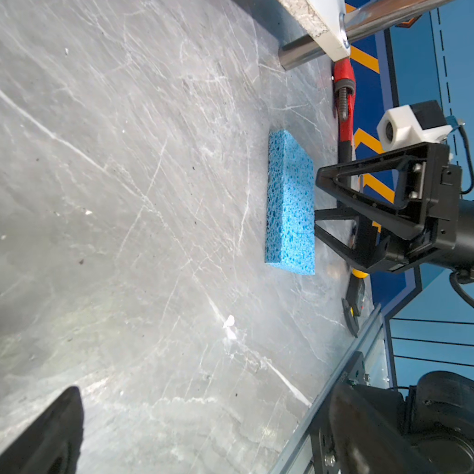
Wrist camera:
**Question:** The blue sponge near <291, 166> — how far ahead of the fingertips along the approach axis? (Unit: meters) Leave out the unit.
**Answer:** 0.227

**Question:** Is the blue sponge near <291, 166> further left than the gripper is? Answer yes or no.
**Answer:** No

